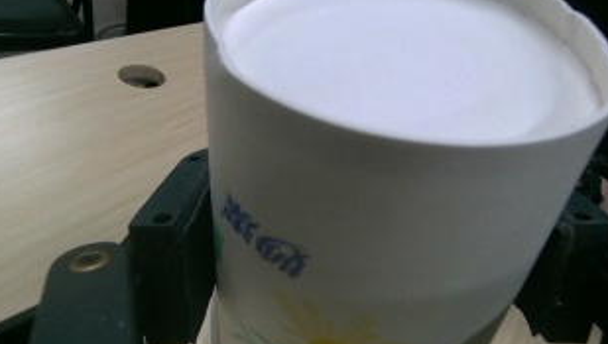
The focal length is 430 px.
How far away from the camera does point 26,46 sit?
0.925 meters

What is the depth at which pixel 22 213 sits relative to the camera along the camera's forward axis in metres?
0.301

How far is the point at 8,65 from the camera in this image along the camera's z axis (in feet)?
1.363

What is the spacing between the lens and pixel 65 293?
0.061 m

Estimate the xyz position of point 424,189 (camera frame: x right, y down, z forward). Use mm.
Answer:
(14, 2, 49)

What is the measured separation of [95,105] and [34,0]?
788 millimetres

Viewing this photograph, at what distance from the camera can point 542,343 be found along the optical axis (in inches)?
13.85

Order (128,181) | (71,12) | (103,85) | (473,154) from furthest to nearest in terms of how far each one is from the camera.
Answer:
(71,12), (103,85), (128,181), (473,154)

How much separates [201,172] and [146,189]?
0.932ft

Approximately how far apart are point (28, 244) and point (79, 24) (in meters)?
0.894

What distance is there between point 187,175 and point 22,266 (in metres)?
0.251

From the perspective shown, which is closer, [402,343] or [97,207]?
[402,343]

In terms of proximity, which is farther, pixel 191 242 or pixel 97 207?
pixel 97 207

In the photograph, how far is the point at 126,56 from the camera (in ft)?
1.608

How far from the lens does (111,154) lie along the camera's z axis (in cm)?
36.8

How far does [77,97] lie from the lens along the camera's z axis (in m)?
0.412

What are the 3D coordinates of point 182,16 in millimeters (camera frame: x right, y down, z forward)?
(-430, -549, 1483)

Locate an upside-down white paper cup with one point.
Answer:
(406, 177)
